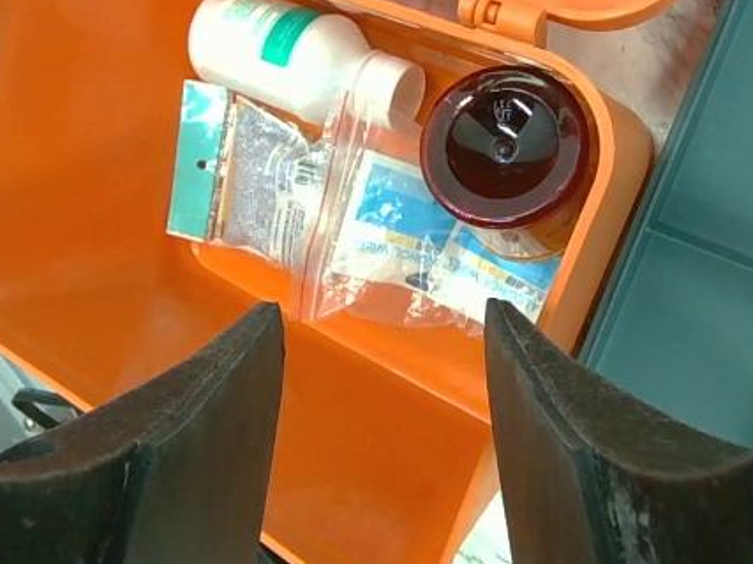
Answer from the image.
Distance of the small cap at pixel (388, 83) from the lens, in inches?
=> Maybe 10.6 inches.
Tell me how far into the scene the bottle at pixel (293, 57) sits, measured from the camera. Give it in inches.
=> Close to 10.8 inches.
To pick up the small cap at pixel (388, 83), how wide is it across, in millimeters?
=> Somewhere near 28 millimeters.
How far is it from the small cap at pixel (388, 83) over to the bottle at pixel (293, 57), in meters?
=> About 0.040 meters, straight-line.
